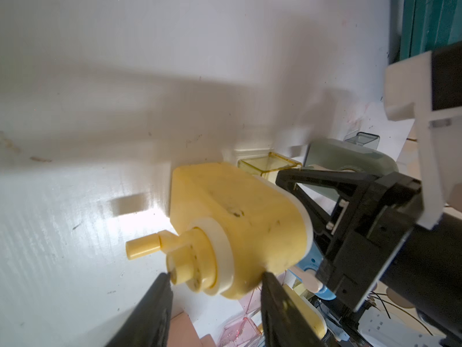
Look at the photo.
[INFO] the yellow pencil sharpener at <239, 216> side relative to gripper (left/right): right
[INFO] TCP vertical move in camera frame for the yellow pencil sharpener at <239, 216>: up
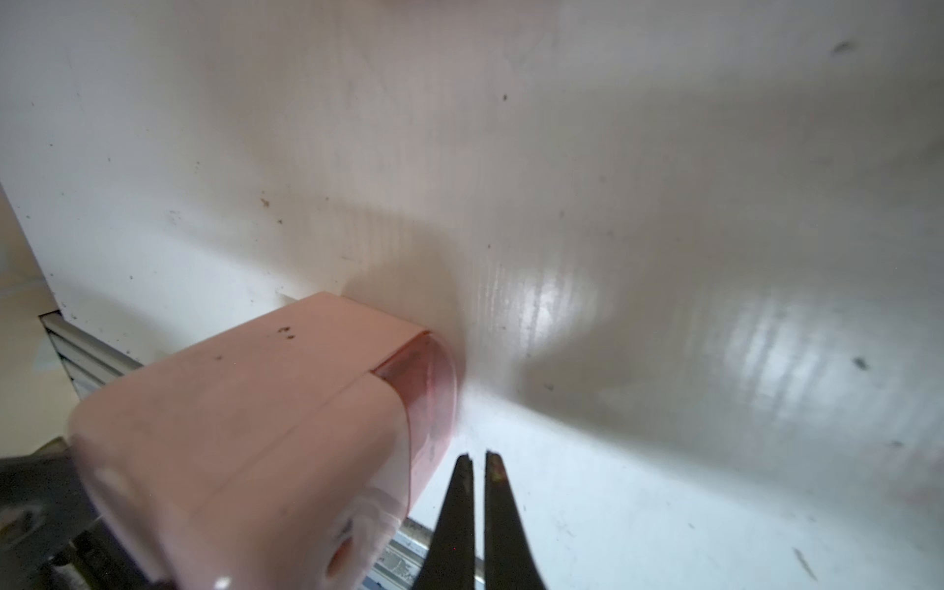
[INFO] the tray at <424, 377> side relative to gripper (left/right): left
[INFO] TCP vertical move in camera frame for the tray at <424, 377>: up
